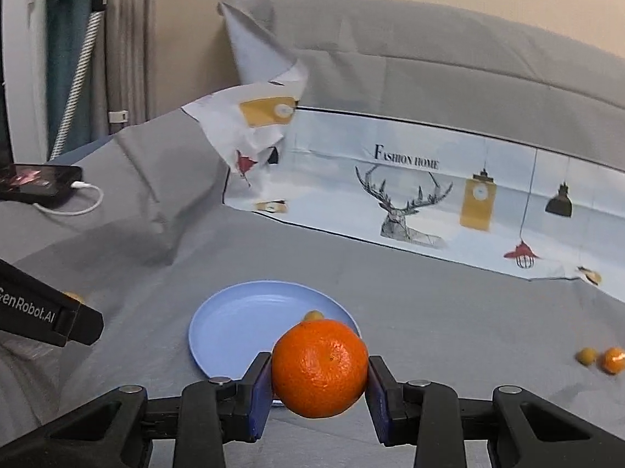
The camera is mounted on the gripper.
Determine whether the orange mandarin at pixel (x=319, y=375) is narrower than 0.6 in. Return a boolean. False
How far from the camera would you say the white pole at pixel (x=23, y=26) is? 29.6 in.
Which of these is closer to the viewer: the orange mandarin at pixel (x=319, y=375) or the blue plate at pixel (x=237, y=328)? The orange mandarin.
